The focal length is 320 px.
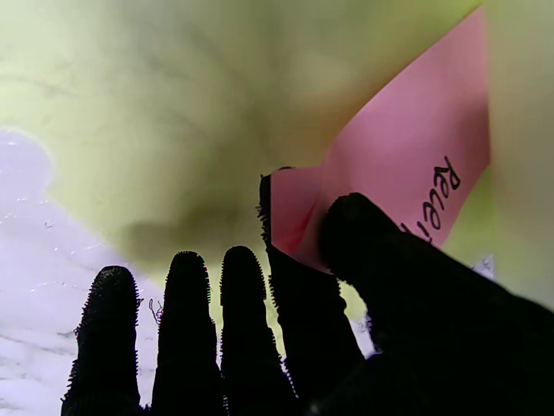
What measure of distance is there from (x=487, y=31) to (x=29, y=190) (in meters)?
0.216

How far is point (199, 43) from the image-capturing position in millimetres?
120

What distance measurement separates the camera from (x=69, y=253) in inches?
5.79

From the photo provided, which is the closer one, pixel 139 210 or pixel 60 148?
pixel 60 148

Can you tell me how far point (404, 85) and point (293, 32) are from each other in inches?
2.01

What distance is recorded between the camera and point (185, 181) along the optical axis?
14.7 centimetres

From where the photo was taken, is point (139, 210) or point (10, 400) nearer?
point (139, 210)

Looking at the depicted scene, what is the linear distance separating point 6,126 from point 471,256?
0.301m

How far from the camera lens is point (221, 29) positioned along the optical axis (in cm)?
12.0

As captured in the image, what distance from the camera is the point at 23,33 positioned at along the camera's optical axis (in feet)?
0.331

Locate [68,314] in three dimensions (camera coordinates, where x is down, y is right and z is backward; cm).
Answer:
(5.9, -11.5, -16.6)

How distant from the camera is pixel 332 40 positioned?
0.136 metres

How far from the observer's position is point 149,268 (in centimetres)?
16.6

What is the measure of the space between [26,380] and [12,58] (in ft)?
0.613

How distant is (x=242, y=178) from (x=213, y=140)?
2.4 cm

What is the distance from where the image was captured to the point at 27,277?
14.7cm

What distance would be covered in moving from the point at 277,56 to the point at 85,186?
0.100 meters

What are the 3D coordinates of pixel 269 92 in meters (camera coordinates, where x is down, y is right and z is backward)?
(-0.051, -0.003, -0.138)

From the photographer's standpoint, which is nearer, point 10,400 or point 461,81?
point 461,81

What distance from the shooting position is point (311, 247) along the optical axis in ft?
0.328

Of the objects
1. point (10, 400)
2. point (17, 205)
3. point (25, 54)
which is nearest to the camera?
point (25, 54)

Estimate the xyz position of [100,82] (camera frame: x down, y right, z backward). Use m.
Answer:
(-0.047, -0.067, -0.116)

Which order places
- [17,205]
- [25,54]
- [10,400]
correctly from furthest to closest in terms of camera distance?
[10,400]
[17,205]
[25,54]
